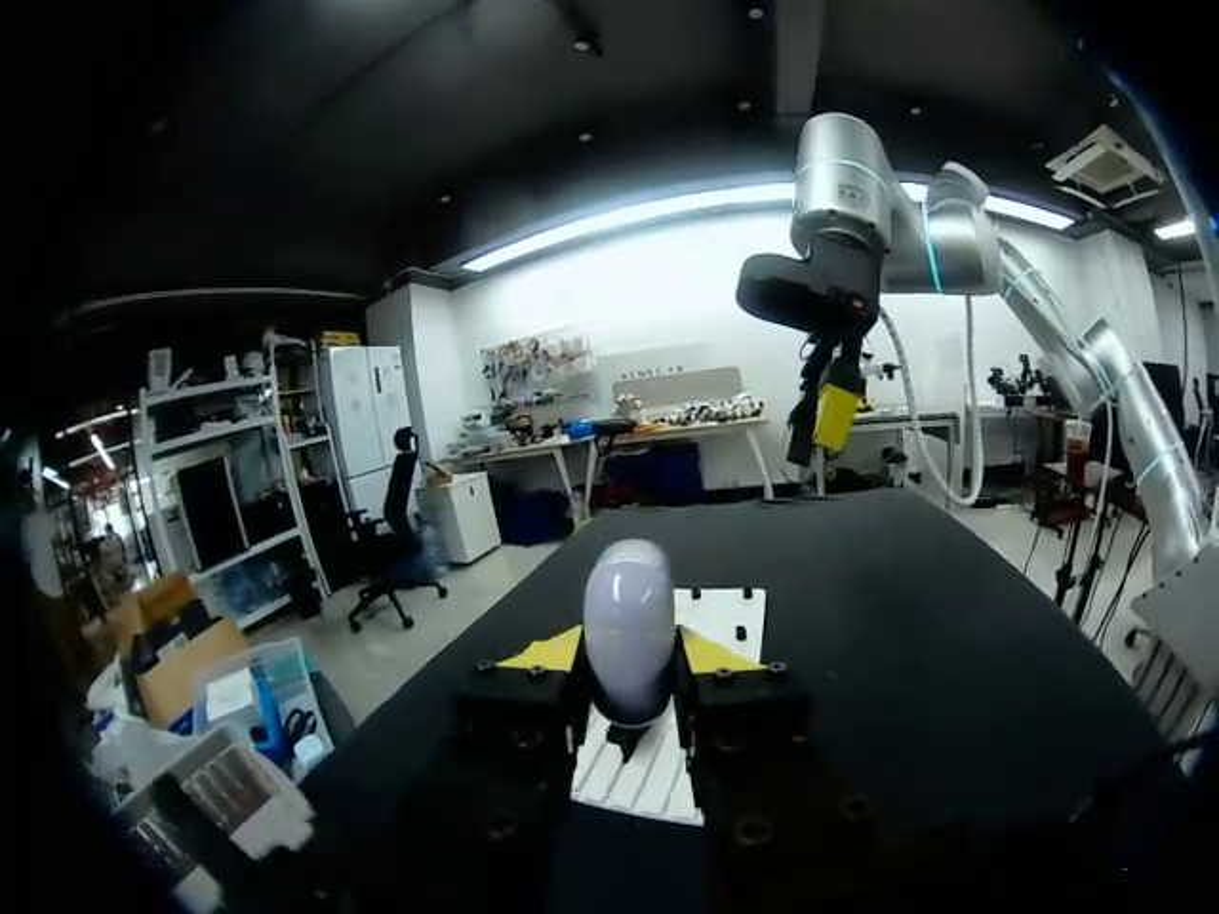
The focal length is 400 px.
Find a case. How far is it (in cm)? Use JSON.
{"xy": [629, 631], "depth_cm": 8.7}
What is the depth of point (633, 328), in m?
3.207
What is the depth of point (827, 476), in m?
2.645
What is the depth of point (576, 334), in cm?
331.2
